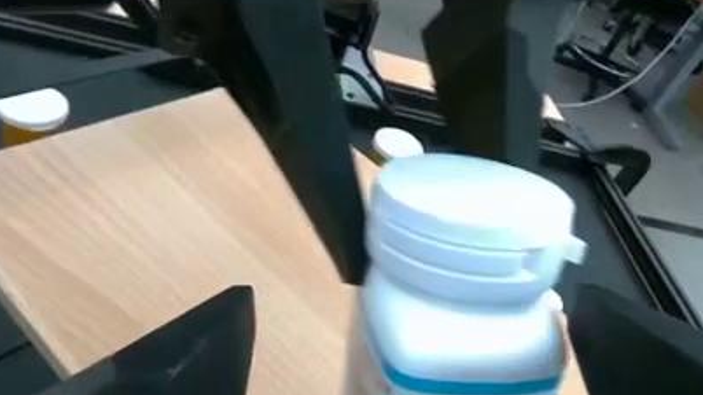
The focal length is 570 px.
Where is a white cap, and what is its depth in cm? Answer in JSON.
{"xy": [32, 110], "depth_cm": 38.8}
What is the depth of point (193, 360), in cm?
7.6
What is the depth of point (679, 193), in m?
2.608
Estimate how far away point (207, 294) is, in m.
0.229
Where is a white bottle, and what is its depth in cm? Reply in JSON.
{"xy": [455, 362], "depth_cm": 9.4}
